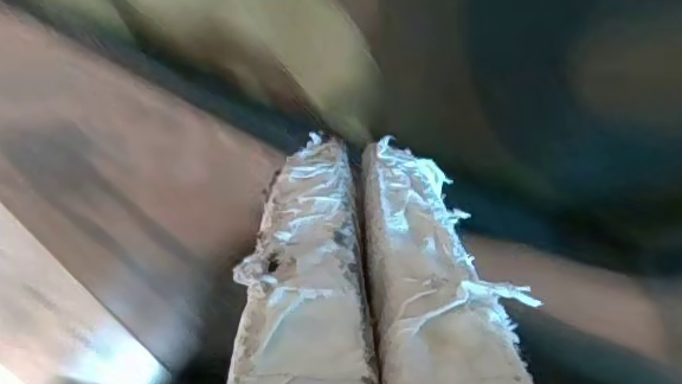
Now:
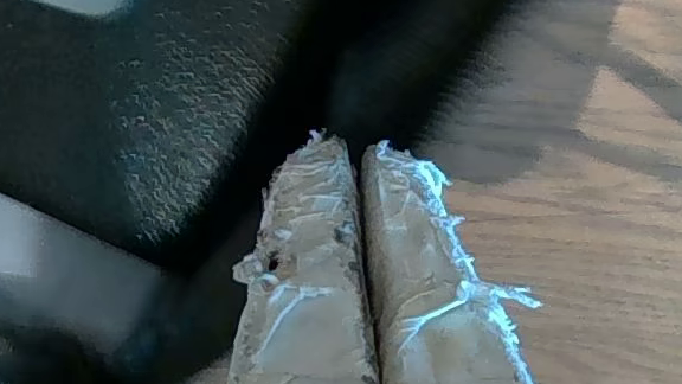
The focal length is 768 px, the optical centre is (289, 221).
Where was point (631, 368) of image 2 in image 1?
out of view
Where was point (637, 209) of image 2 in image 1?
out of view
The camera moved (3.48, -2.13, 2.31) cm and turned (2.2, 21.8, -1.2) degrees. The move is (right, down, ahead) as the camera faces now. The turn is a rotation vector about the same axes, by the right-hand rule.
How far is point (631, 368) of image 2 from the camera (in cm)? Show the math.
Match in image 1: out of view, so can't triangulate
Estimated depth ≈ 40.3 cm
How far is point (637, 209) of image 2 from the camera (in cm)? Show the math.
Match in image 1: out of view, so can't triangulate
Estimated depth ≈ 32.9 cm
